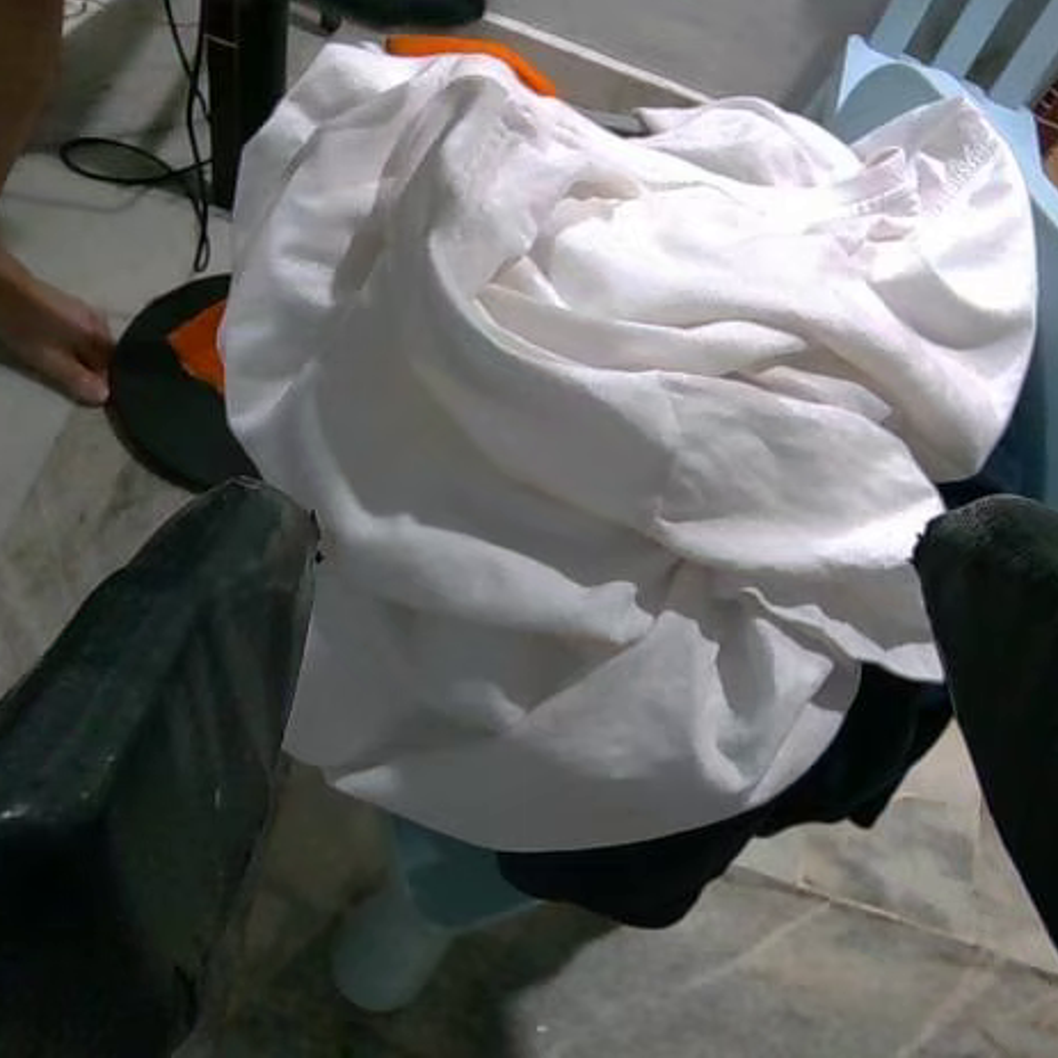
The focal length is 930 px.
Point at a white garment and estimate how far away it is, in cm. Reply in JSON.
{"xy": [613, 407], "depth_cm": 25.0}
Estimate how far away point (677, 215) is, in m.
0.32
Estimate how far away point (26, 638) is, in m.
0.85
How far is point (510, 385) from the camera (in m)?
0.25
